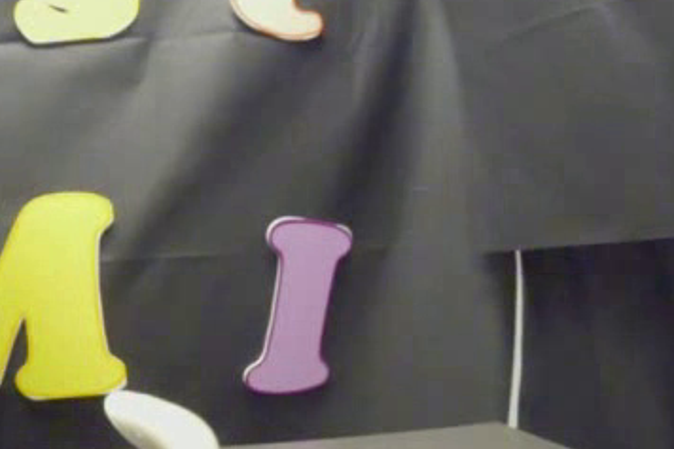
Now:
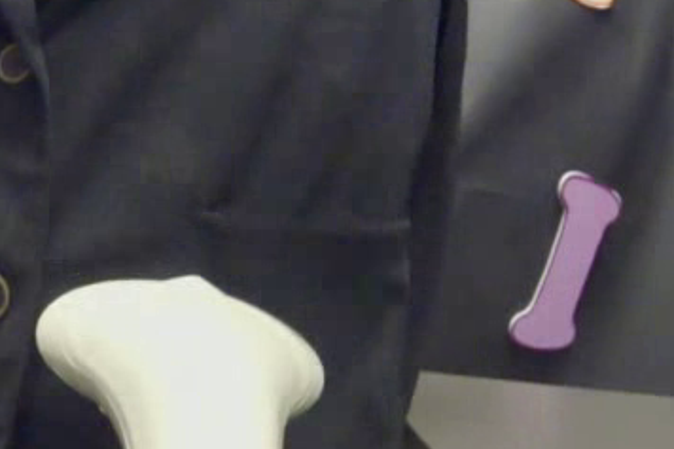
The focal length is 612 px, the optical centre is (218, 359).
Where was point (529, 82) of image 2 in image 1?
[230, 135]
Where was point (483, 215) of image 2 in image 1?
[190, 278]
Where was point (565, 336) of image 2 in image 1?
[315, 375]
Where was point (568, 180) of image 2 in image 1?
[278, 227]
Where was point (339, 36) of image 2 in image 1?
out of view
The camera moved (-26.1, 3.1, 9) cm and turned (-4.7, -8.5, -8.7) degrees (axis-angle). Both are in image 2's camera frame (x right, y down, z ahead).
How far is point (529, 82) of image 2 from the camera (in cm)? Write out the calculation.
In image 1: (230, 135)
Lens distortion: too large to triangulate
Depth ≈ 73.0 cm
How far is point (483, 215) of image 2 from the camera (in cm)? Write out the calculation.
In image 1: (190, 278)
Lens distortion: too large to triangulate
Depth ≈ 79.0 cm
